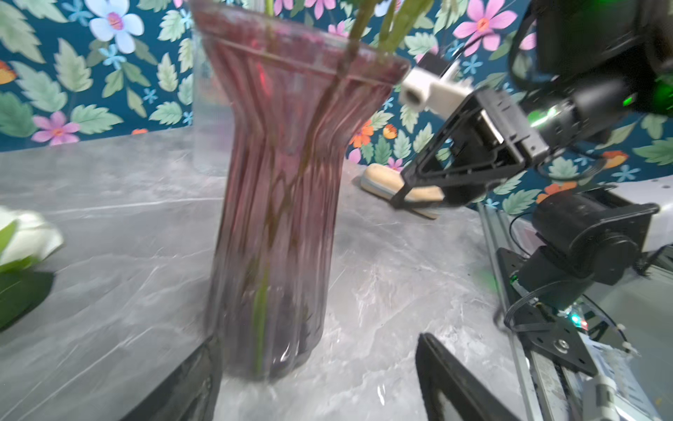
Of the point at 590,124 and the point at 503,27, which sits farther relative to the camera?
the point at 503,27

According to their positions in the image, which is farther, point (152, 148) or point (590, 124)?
point (152, 148)

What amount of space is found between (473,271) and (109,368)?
43.5cm

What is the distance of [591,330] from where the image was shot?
29.0 cm

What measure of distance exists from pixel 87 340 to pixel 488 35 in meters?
0.75

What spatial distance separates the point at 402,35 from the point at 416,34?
1.864 ft

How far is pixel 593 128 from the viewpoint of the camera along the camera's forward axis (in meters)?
0.20

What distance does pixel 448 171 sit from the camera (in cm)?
18.6

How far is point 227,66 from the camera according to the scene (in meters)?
0.08

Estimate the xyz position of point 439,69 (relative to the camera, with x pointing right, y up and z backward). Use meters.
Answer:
(0.117, 0.135, -0.236)

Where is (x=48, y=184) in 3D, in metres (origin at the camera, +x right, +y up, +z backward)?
(-0.364, 0.037, -0.310)

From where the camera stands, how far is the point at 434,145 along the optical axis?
0.19 m

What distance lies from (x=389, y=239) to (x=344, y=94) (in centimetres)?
32.1

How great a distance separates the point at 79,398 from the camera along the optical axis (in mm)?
155

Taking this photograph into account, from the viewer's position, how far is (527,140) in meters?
0.18

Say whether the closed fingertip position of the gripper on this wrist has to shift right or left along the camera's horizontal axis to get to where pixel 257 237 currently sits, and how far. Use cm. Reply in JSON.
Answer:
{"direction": "left", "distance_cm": 3.5}

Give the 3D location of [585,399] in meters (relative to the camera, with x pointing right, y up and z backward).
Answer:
(0.248, -0.163, -0.221)

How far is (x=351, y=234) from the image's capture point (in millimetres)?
371

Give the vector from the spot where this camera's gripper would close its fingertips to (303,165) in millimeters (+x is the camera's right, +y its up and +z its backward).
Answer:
(-9, 72, -18)

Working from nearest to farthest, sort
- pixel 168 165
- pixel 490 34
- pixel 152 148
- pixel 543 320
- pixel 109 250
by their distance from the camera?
pixel 109 250 → pixel 543 320 → pixel 168 165 → pixel 152 148 → pixel 490 34

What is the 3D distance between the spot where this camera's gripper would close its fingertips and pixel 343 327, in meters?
0.16

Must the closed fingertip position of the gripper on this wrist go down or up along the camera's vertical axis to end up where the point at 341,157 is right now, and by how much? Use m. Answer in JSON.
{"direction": "up", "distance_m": 0.079}

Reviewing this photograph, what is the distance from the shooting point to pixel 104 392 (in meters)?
0.16

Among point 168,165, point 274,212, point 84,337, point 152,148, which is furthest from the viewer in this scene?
point 152,148

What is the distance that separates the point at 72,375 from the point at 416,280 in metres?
0.34

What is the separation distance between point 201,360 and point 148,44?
0.64 metres
